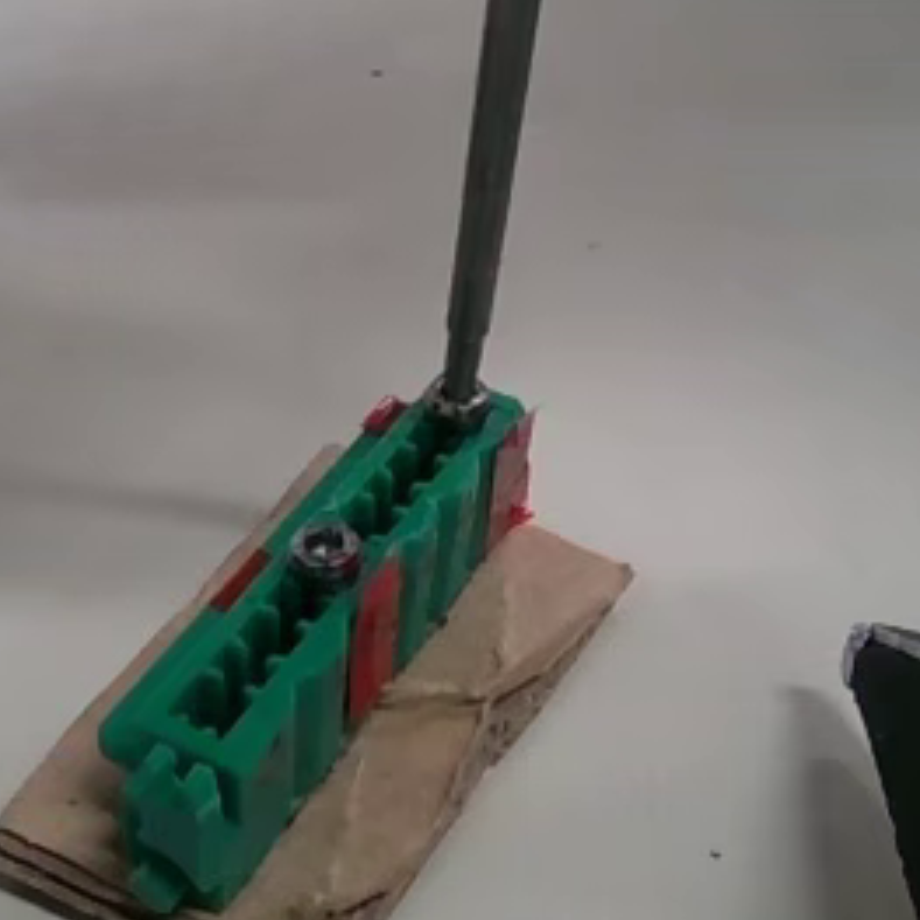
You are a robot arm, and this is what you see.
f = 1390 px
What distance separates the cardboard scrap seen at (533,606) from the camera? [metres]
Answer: 0.114 metres.
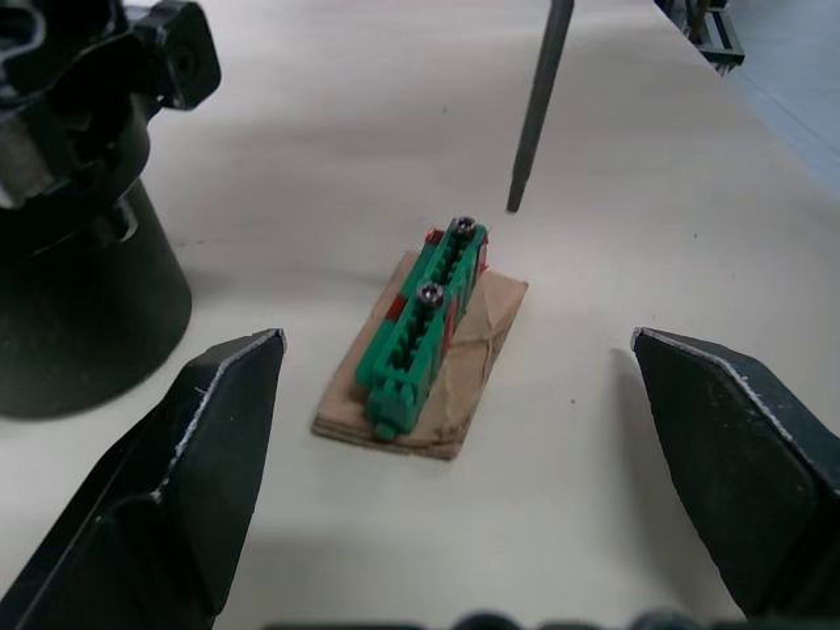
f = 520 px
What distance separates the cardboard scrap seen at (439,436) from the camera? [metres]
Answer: 0.093 metres.
